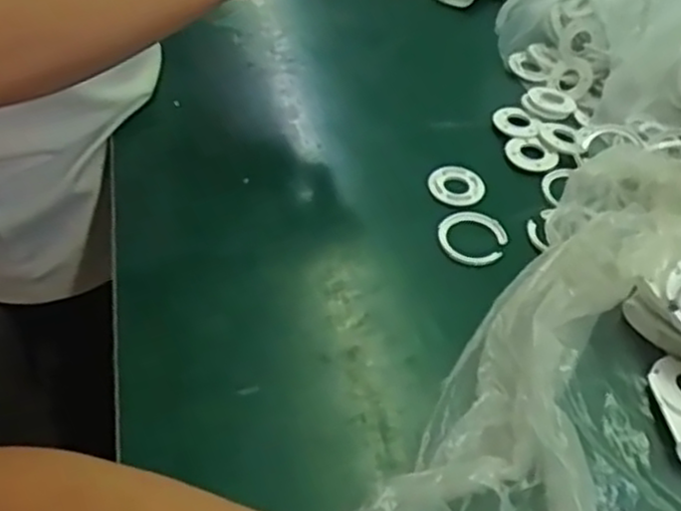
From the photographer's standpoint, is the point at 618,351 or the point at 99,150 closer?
the point at 618,351

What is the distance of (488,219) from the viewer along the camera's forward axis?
57.9 cm

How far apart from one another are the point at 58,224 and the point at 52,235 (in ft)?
0.040

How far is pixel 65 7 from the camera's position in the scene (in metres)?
0.414

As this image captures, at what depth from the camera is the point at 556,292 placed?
489 millimetres

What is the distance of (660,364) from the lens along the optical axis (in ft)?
1.602

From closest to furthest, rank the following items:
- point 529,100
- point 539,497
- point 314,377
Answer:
point 539,497 < point 314,377 < point 529,100

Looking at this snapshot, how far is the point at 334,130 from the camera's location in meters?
0.661

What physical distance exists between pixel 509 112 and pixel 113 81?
345 millimetres

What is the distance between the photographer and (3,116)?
1.768 ft

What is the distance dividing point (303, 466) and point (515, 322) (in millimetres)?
164

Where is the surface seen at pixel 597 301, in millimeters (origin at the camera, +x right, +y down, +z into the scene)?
(171, 30, 487)

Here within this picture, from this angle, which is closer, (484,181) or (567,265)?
(567,265)

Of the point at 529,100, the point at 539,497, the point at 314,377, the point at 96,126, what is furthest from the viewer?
the point at 529,100

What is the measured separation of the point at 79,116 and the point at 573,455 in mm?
433

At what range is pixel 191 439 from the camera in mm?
437

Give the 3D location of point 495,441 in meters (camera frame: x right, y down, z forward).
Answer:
(0.094, 0.112, 0.444)

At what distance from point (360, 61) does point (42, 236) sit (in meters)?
0.353

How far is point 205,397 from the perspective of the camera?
453 millimetres

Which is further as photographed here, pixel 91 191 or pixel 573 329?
pixel 91 191

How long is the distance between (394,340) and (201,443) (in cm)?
14.3

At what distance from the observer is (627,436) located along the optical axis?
1.488 ft

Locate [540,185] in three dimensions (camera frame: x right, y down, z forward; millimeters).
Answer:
(168, -59, 620)
